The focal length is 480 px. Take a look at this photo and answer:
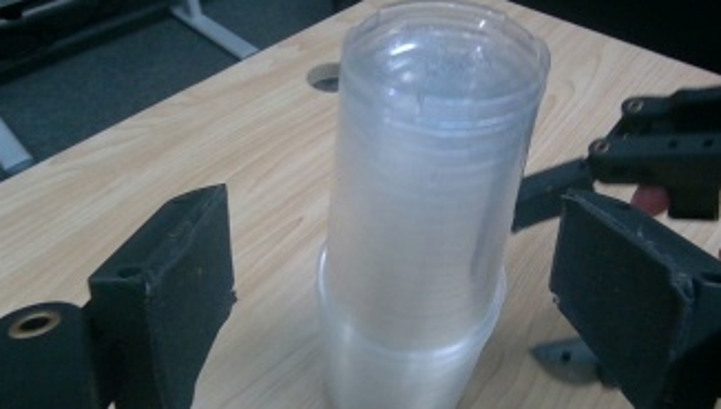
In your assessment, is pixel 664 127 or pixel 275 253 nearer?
pixel 664 127

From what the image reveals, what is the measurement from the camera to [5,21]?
67.43 inches

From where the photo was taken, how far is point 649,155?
0.176 m

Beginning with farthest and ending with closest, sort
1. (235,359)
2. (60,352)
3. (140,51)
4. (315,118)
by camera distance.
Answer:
(140,51) → (315,118) → (235,359) → (60,352)

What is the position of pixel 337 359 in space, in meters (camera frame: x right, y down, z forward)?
(-0.009, 0.062, 0.192)

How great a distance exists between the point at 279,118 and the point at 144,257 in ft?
1.142

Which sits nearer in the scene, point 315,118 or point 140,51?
point 315,118

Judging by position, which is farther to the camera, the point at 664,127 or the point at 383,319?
the point at 664,127

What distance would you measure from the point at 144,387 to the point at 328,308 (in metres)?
0.110

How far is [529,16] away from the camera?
53.8 cm

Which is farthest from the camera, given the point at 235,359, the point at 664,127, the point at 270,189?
the point at 270,189

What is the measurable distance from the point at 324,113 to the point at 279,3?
162.8cm

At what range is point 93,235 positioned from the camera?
12.53 inches

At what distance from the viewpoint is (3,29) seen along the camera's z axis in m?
1.676

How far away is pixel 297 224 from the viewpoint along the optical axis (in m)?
0.328

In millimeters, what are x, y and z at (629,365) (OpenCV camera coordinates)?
(43, 26, 77)

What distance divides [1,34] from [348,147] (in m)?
2.066

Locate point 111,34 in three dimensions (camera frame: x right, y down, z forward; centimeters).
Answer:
(-88.4, -60.5, 167.6)

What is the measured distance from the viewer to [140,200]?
34.1 cm

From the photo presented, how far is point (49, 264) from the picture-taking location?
0.302 meters

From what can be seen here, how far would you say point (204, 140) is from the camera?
386mm

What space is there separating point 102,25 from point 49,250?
5.669 ft

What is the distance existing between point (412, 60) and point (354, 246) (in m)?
0.057
